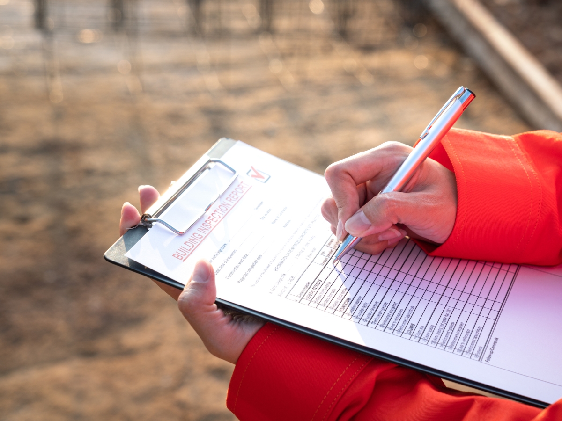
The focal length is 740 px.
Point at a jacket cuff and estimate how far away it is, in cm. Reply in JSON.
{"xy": [488, 197], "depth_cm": 45.0}
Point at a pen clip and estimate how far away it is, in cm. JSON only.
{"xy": [443, 110], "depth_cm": 44.3}
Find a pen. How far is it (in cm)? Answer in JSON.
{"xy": [420, 152], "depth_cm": 44.6}
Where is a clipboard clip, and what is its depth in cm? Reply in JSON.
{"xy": [152, 220], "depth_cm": 45.0}
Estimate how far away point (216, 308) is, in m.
0.431
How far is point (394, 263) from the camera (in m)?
0.464
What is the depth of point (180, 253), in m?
0.444
